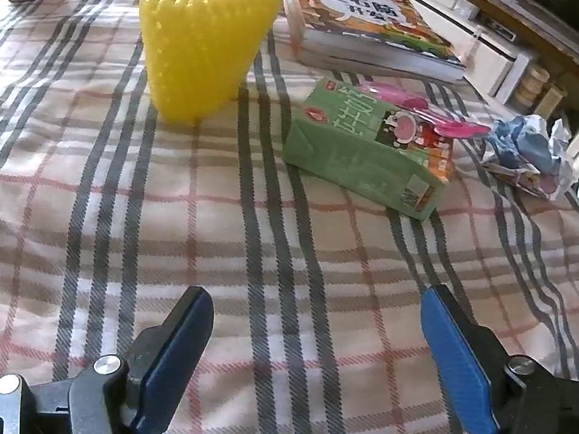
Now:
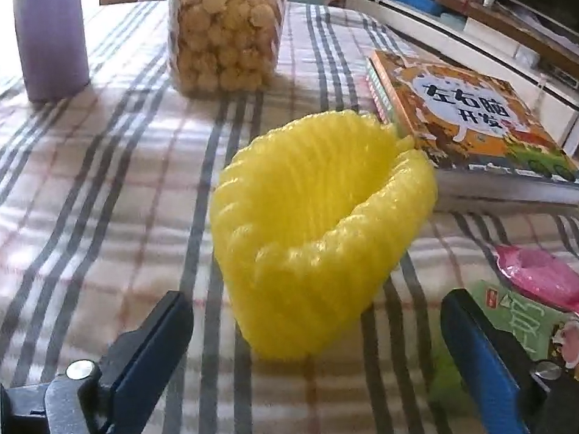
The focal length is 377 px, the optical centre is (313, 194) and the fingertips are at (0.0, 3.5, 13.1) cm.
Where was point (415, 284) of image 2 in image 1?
[284, 93]
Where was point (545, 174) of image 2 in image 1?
[416, 49]
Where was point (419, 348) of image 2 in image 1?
[282, 129]
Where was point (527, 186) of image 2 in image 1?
[398, 56]
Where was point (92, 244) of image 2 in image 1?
[57, 72]
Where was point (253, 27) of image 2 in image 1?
out of view
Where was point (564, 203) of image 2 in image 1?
[439, 79]
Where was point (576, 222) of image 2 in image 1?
[446, 89]
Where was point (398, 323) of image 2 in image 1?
[266, 112]
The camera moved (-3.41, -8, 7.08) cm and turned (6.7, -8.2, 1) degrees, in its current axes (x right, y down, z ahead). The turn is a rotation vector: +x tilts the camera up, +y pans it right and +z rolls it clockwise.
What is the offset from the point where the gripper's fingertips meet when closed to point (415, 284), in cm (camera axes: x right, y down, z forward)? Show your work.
In image 1: (284, 93)
Lens distortion: small
Corrected for the turn = (284, 93) rotated by (-6.7, 8.2, -1) degrees = (337, 139)
Disparity in y = 139 - 284 = -145 px
Pixels from centre = 139 - 194 = -55 px
Depth = (focal length * move down - pixels from centre * move ahead) / disparity = (377 * (-8) - (-55) * 7.08) / (-145) = (-3016 - (-389.4)) / (-145) = -2626.6 / (-145) = 18.1 cm
Right of the camera ~ 5.2 cm
Down from the camera ~ 4.5 cm
Offset = (right, down, depth) - fingertips = (5.2, 4.5, 18.1) - (0.0, 3.5, 13.1) = (5.2, 1.0, 5.0) cm
Would the fingertips close on that exact spot? no
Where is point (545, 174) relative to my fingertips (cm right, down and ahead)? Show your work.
In image 1: (416, 49)
Lens distortion: too large to triangulate
Depth by eye ~ 23.5 cm
Right of the camera ~ 16.8 cm
Down from the camera ~ -1.5 cm
Offset = (right, down, depth) - fingertips = (16.8, -1.5, 23.5) - (0.0, 3.5, 13.1) = (16.8, -5.0, 10.4) cm
Would the fingertips close on that exact spot? no
